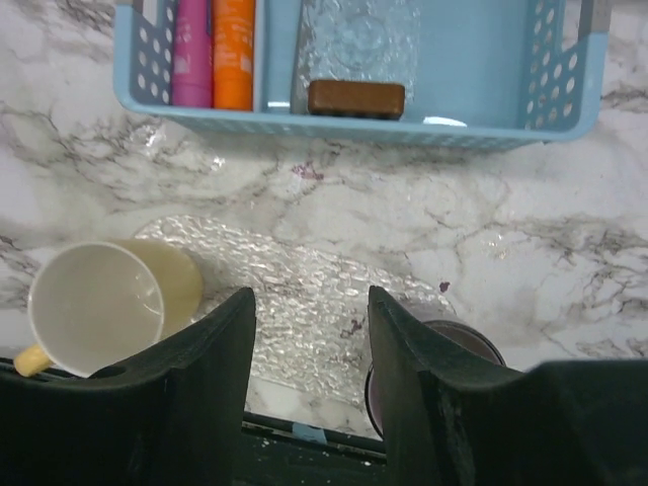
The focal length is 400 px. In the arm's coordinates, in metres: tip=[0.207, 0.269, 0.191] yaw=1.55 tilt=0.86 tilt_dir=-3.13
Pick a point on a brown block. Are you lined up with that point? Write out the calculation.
Brown block: at (331, 96)
Going straight down, the gripper lands at: (330, 267)
Offset right in the picture ≈ 0.007 m
Offset up in the picture ≈ 0.108 m
Picture right, in the arm's axes = (cos(yaw), sin(yaw)) = (cos(1.55), sin(1.55)) = (0.021, 1.000)
Picture up, in the arm's axes = (-sin(yaw), cos(yaw)) = (-1.000, 0.021)
Move = offset right × picture right + offset up × picture up = 0.007 × (0.021, 1.000) + 0.108 × (-1.000, 0.021) = (-0.108, 0.009) m
Target = tip + move = (0.207, 0.269) + (-0.108, 0.009) = (0.099, 0.278) m
Distance to move = √((-0.108)² + 0.009²) = 0.108 m
Lined up (within 0.02 m)? 0.108 ≥ 0.02, so no
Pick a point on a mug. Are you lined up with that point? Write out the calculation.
Mug: at (111, 298)
Going straight down, the gripper lands at: (330, 267)
Offset right in the picture ≈ -0.161 m
Offset up in the picture ≈ -0.018 m
Picture right, in the arm's axes = (cos(yaw), sin(yaw)) = (cos(1.55), sin(1.55)) = (0.021, 1.000)
Picture up, in the arm's axes = (-sin(yaw), cos(yaw)) = (-1.000, 0.021)
Move = offset right × picture right + offset up × picture up = -0.161 × (0.021, 1.000) + (-0.018) × (-1.000, 0.021) = (0.015, -0.161) m
Target = tip + move = (0.207, 0.269) + (0.015, -0.161) = (0.222, 0.108) m
Distance to move = √(0.015² + (-0.161)²) = 0.162 m
Lined up (within 0.02 m)? 0.162 ≥ 0.02, so no
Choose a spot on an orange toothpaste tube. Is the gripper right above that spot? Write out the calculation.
Orange toothpaste tube: at (233, 15)
Going straight down, the gripper lands at: (330, 267)
Offset right in the picture ≈ -0.068 m
Offset up in the picture ≈ 0.192 m
Picture right, in the arm's axes = (cos(yaw), sin(yaw)) = (cos(1.55), sin(1.55)) = (0.021, 1.000)
Picture up, in the arm's axes = (-sin(yaw), cos(yaw)) = (-1.000, 0.021)
Move = offset right × picture right + offset up × picture up = -0.068 × (0.021, 1.000) + 0.192 × (-1.000, 0.021) = (-0.193, -0.064) m
Target = tip + move = (0.207, 0.269) + (-0.193, -0.064) = (0.014, 0.205) m
Distance to move = √((-0.193)² + (-0.064)²) = 0.203 m
Lined up (within 0.02 m)? 0.203 ≥ 0.02, so no
